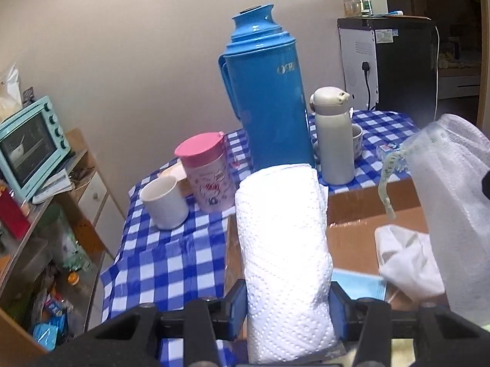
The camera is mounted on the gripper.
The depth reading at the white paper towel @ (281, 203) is 158 millimeters.
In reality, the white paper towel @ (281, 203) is 46 millimeters wide.
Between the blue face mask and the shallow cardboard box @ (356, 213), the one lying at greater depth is the shallow cardboard box.
